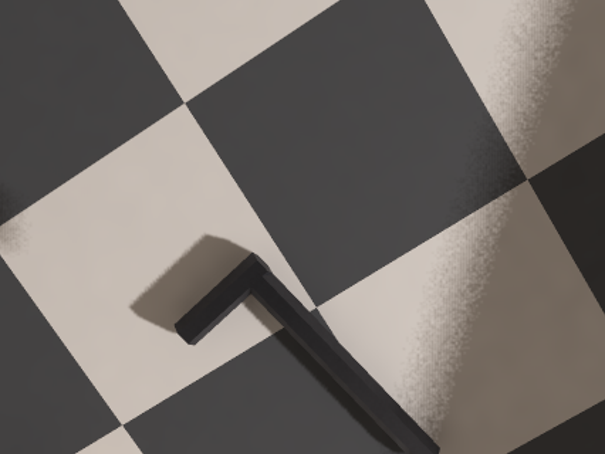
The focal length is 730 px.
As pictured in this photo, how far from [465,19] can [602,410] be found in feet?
0.313

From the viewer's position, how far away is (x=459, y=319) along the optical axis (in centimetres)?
17.0

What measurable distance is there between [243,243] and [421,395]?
2.17 inches

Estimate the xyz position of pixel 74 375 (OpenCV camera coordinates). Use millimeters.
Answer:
(-54, 35, 170)

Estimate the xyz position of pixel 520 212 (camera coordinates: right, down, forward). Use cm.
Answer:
(4.8, -0.3, 16.7)

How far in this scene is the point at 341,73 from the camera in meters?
0.161

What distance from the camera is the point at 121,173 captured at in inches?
6.42

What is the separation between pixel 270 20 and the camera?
0.159m

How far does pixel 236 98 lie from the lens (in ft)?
0.530

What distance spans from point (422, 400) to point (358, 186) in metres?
0.053

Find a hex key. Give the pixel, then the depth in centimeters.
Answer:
(313, 342), 16.4 centimeters

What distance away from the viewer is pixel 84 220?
6.47 inches

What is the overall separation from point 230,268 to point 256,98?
0.126 ft

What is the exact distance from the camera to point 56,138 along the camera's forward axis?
6.36 inches

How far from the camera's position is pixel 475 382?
0.173m
